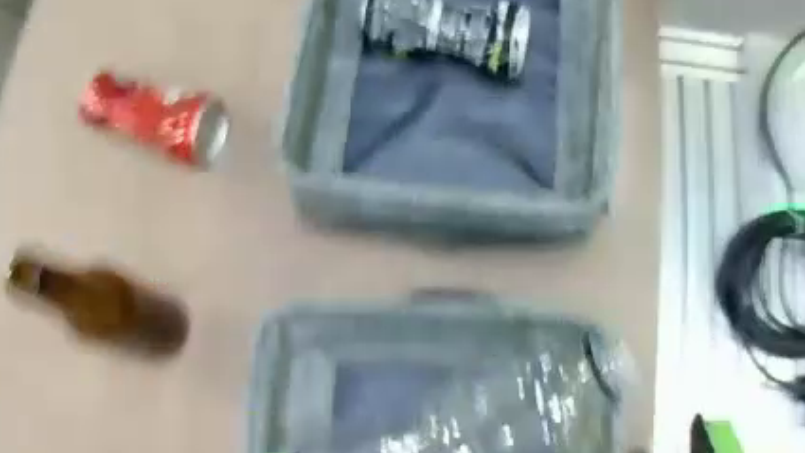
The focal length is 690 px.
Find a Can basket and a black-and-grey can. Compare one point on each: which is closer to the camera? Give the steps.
Can basket: pixel (436, 201), depth: about 42.7 cm
Black-and-grey can: pixel (444, 21), depth: about 50.5 cm
Comparison: 42.7 < 50.5
Closer to the camera: Can basket
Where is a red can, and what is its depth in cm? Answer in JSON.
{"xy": [152, 118], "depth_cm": 48.6}
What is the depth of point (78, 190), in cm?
51.1
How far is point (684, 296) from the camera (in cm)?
65.3
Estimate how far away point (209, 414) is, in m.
0.476
